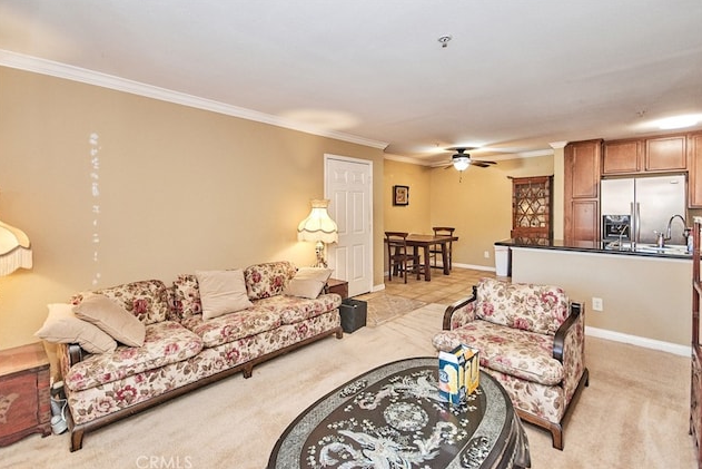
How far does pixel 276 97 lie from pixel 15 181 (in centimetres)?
217

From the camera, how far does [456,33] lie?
221cm

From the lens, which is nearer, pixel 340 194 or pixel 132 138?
pixel 132 138

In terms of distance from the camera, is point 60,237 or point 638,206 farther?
point 638,206

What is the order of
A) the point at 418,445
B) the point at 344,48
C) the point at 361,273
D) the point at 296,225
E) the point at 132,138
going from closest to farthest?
the point at 418,445 < the point at 344,48 < the point at 132,138 < the point at 296,225 < the point at 361,273

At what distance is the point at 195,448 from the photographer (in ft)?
6.81

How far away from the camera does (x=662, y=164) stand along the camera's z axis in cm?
503

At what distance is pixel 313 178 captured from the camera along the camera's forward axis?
15.5 feet

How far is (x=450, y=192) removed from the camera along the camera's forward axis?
27.3 feet

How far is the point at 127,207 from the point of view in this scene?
3.08 m

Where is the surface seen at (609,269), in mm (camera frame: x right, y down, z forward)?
(2758, 368, 3705)

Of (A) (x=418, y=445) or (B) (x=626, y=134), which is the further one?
(B) (x=626, y=134)

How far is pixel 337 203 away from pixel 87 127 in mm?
3052

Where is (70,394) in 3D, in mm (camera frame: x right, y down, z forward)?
(-1710, 976, 2106)

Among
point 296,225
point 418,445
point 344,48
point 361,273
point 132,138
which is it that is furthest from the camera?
point 361,273

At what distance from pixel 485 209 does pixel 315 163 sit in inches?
184

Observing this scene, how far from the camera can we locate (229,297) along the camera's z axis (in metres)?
3.25

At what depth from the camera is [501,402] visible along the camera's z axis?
5.42 feet

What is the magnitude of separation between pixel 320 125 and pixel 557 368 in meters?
3.69

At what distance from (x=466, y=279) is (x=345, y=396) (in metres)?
5.69

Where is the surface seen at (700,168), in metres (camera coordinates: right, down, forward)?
(4.82, -0.91, 4.78)

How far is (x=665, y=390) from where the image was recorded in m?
2.65

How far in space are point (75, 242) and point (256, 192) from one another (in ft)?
5.85
